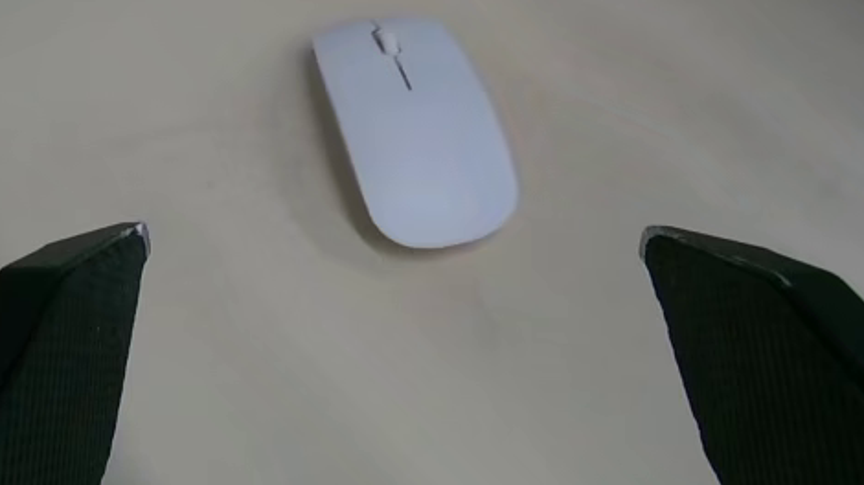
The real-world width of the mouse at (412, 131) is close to 2.2 inches.
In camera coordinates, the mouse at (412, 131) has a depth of 10.2 inches.
